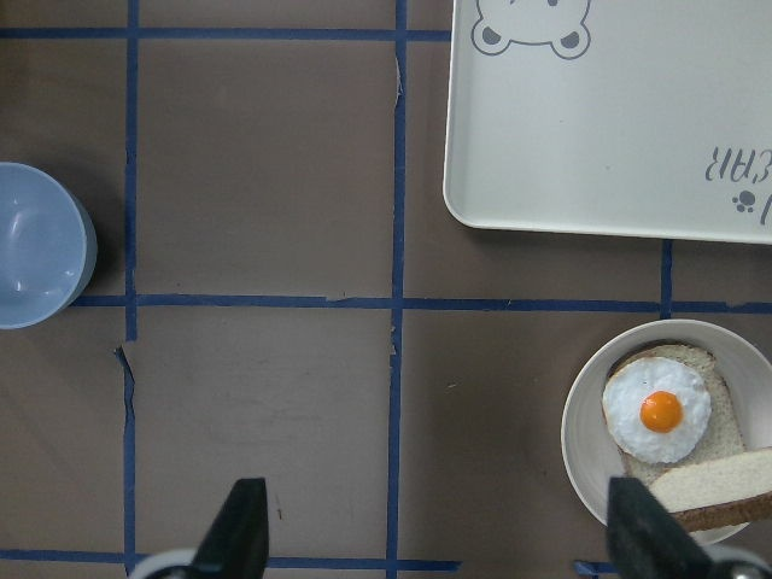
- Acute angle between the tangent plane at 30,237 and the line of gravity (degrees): 88
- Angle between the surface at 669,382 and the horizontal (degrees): 12
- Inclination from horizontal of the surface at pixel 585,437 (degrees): 15
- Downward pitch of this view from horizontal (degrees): 89
